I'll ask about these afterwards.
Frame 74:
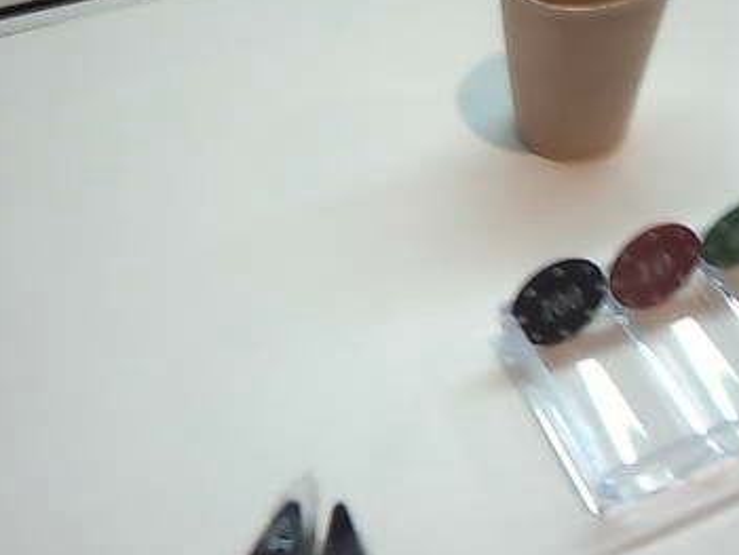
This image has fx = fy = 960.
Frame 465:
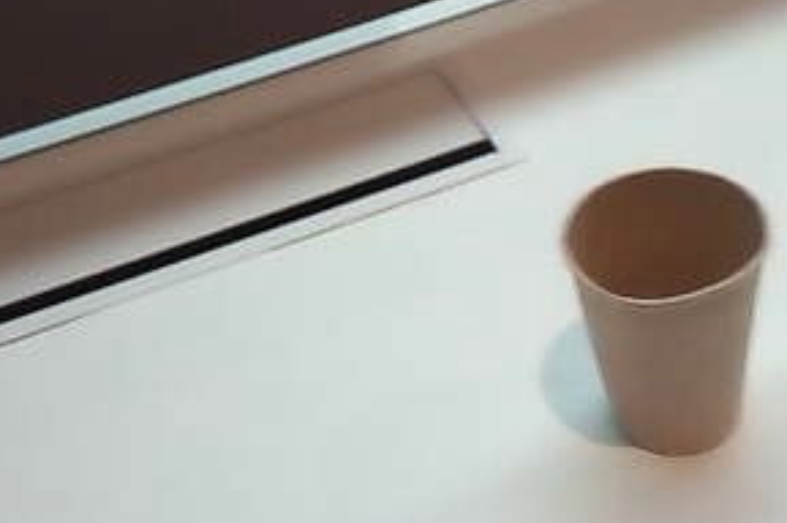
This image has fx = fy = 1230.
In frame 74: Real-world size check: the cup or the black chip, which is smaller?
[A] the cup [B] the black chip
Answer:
B
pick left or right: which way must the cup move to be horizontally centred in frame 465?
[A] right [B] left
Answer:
B
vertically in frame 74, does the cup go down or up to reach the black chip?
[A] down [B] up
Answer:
A
